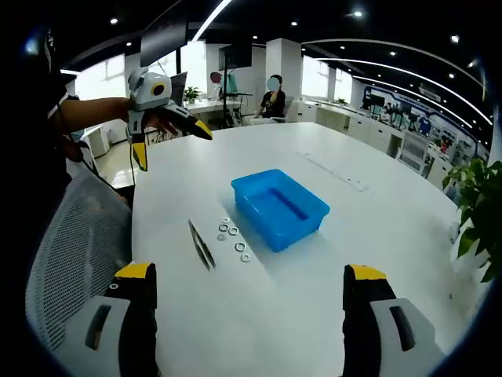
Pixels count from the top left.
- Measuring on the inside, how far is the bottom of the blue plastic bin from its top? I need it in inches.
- Roughly 2 inches.
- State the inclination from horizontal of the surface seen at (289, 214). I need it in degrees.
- Roughly 2°.
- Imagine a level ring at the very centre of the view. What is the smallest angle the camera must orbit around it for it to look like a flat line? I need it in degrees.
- Roughly 35°.
